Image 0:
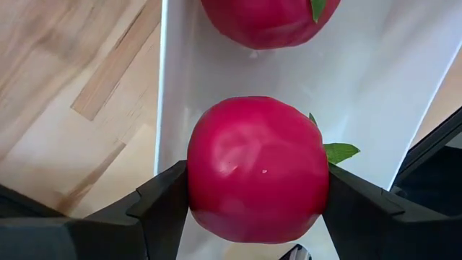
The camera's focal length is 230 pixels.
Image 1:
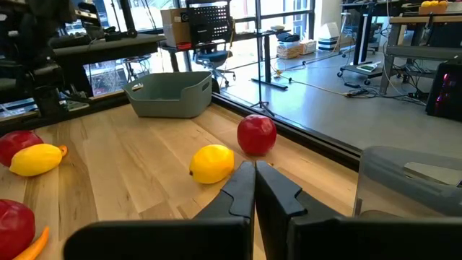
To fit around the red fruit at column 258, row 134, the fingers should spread 7cm.
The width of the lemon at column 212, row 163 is 6cm.
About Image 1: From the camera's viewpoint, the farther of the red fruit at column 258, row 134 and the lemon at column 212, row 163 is the red fruit.
